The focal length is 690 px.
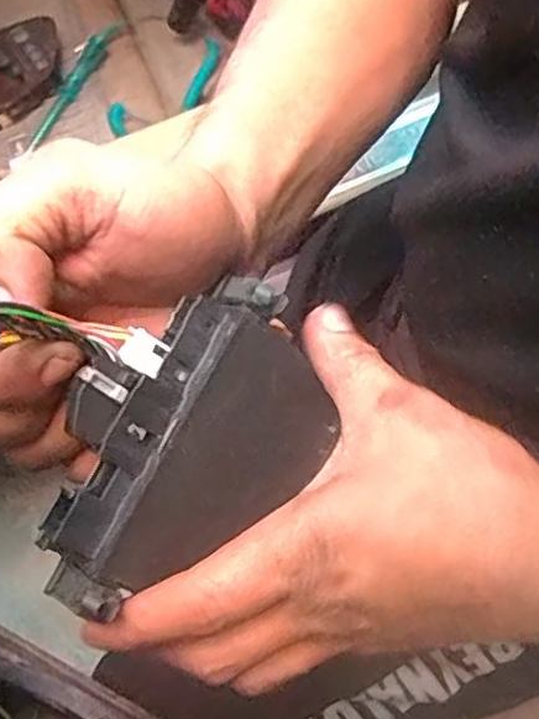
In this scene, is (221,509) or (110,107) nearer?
(221,509)

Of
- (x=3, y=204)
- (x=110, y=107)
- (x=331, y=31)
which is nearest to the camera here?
(x=3, y=204)

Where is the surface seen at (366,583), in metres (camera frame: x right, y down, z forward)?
(0.030, 0.070, 0.207)

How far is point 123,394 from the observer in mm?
224

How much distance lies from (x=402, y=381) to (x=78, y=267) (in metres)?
0.11

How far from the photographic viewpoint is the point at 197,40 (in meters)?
0.71

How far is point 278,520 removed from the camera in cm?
21.8

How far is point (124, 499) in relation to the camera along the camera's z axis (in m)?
0.22

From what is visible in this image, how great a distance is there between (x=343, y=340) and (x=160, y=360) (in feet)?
0.22

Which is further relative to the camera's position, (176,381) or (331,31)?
(331,31)

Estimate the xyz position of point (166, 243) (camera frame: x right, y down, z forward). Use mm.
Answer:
(-32, -35, 229)

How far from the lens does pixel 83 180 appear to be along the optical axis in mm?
216

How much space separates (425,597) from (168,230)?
0.459 feet

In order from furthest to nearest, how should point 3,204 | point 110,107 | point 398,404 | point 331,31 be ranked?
1. point 110,107
2. point 331,31
3. point 398,404
4. point 3,204

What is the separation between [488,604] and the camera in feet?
0.67

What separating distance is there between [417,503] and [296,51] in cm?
19.3

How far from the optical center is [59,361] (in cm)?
21.7

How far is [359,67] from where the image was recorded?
1.026 feet

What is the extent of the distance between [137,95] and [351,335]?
539mm

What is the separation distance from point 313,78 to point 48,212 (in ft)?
0.45

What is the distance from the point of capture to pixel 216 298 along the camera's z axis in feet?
0.84

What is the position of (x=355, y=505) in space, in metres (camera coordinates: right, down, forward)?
(0.027, 0.046, 0.210)

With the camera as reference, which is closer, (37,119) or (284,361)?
(284,361)
